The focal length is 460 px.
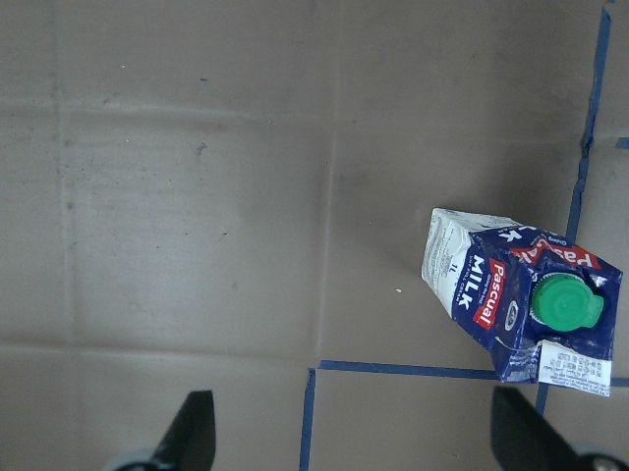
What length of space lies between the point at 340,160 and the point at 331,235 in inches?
2.81

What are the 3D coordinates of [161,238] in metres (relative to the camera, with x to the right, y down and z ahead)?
(-0.147, 0.002, 0.435)

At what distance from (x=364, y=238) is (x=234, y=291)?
136 mm

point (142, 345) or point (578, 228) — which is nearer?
point (578, 228)

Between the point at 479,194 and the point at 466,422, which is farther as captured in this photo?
the point at 466,422

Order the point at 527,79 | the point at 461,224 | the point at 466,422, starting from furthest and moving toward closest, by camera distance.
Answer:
the point at 466,422
the point at 527,79
the point at 461,224

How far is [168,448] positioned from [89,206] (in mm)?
371

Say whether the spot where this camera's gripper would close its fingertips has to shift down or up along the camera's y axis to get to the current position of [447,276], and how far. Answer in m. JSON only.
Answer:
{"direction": "up", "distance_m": 0.028}

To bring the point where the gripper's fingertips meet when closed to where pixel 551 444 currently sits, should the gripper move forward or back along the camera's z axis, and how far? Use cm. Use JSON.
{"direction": "back", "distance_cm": 5.0}

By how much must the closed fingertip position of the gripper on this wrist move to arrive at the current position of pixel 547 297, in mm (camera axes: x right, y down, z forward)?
(114, -25, 87)

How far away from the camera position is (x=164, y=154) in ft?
1.38

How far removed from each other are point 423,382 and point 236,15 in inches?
15.32

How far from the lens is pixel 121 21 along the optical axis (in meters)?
0.40

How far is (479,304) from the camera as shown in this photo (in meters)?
0.30

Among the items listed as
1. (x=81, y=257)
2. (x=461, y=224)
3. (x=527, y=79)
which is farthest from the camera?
(x=81, y=257)

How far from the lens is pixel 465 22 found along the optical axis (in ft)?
1.29

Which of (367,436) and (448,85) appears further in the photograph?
(367,436)

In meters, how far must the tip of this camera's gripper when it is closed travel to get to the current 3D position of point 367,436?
0.35

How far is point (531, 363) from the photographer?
0.865ft

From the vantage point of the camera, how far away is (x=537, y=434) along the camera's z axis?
115mm

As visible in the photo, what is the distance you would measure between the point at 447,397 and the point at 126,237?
1.168ft

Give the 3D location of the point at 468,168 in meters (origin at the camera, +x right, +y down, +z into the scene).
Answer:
(0.140, -0.063, 0.419)

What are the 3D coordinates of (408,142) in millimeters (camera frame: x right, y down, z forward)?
(84, -86, 415)

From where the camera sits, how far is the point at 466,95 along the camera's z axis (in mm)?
406

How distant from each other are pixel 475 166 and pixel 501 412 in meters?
0.32

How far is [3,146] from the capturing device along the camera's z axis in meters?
0.42

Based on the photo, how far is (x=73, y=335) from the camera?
45.4 centimetres
